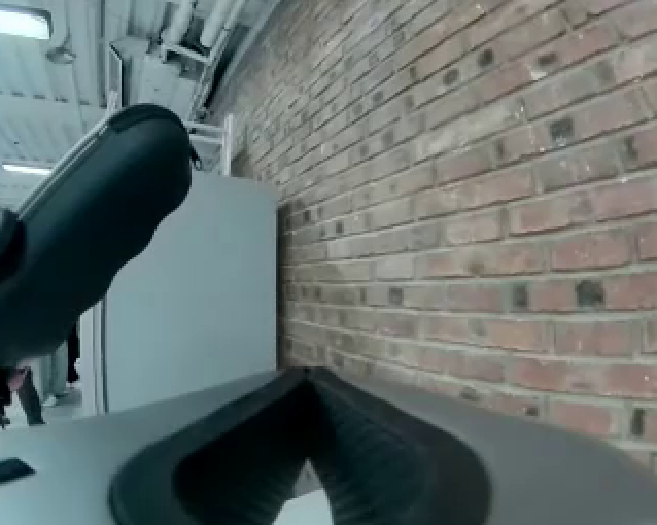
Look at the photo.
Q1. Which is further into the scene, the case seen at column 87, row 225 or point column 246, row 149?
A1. Point column 246, row 149.

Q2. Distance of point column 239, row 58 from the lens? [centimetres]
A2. Roughly 169 centimetres.

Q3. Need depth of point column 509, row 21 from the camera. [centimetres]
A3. Roughly 41 centimetres.

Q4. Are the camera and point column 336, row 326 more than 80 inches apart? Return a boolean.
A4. False

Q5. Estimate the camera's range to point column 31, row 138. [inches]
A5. Roughly 114 inches.

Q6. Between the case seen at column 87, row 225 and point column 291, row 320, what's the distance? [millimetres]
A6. Roughly 933 millimetres.

